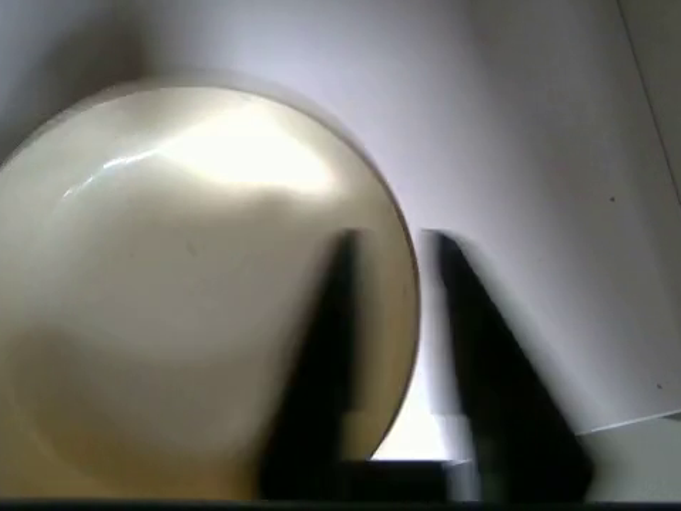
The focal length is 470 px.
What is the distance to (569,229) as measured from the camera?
0.187m

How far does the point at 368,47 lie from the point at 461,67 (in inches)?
1.66

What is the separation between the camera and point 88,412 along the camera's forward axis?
0.532 feet

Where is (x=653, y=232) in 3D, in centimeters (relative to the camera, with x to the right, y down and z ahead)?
(13.0, -1.0, 18.5)

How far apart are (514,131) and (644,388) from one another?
0.116 meters

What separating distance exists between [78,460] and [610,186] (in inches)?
8.91

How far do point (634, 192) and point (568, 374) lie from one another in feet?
0.271

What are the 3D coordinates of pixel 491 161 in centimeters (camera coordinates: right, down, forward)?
(6.4, -4.0, 19.3)

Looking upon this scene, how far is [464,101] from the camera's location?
19.8 centimetres

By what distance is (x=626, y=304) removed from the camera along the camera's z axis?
0.588 ft

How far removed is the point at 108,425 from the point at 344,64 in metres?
0.168

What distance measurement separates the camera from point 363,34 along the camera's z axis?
0.663 ft

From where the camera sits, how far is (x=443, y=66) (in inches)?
7.90

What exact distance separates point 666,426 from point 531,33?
17.4 centimetres

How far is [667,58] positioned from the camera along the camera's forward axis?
0.170 metres

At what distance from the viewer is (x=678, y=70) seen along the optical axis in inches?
6.53

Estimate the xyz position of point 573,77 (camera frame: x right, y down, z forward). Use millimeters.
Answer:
(104, -79, 199)

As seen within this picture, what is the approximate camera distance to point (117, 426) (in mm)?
163
